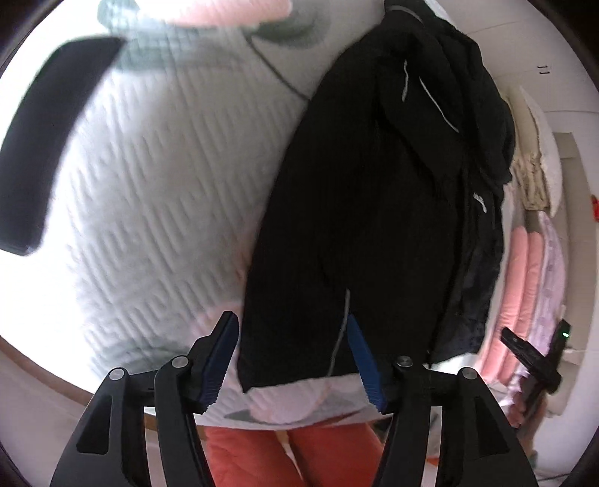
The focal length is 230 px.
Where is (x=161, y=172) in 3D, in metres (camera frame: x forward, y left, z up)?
(0.095, 0.066, 0.040)

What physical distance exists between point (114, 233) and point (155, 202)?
0.086ft

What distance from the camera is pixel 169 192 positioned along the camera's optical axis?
9.8 centimetres

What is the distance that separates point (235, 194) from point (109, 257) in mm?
74

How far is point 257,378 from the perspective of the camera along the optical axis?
13.7 cm

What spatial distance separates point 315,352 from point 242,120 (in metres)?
0.16

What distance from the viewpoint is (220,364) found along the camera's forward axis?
0.257 ft

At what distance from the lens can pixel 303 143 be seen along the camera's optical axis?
133mm

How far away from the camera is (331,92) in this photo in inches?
5.47

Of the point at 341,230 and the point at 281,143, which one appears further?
the point at 341,230

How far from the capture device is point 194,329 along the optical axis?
0.11 m

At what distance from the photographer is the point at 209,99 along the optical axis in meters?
0.10

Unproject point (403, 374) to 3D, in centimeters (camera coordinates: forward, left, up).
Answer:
(6.4, -3.6, -4.1)

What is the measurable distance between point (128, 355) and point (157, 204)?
83mm

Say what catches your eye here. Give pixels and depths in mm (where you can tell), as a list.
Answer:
- quilted bed cover (150, 187): 92 mm
- large black jacket (356, 206)

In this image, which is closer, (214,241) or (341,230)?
(214,241)

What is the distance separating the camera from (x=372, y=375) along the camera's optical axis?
0.239ft

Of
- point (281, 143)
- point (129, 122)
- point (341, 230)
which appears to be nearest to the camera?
point (129, 122)
